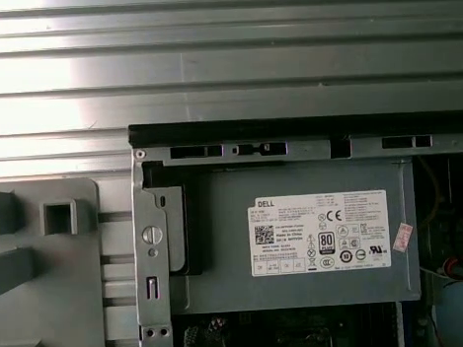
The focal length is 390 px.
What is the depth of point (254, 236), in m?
0.212
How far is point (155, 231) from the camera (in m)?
0.198
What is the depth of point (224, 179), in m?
0.212
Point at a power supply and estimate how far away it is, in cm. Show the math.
Position in the image: (309, 246)
Endpoints: (280, 164), (289, 306)
Size in the image = sqrt((289 - 280)^2 + (306 - 164)^2) = 142 px
Physical size ≈ 7.8 cm
Distance from the camera = focal length * physical size / size in the image = 390 * 7.8 / 142 = 21.4 cm
